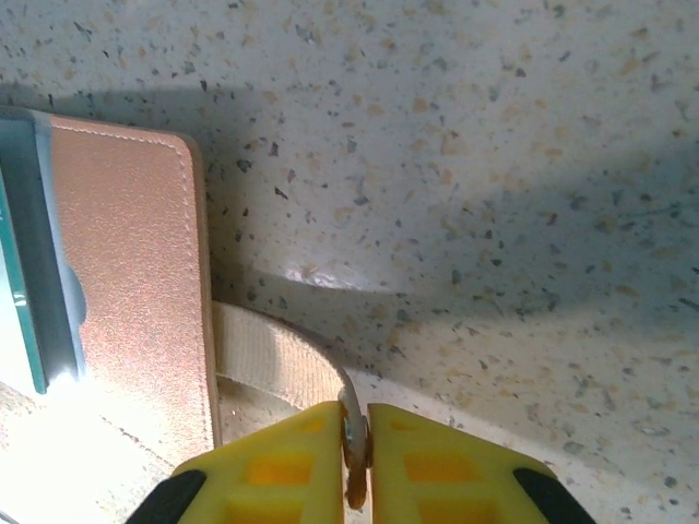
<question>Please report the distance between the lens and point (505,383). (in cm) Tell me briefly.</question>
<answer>The estimated depth of point (505,383) from the camera is 9.3 cm.</answer>
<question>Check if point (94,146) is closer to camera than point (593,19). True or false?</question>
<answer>false</answer>
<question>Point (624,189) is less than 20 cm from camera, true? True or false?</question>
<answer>true</answer>
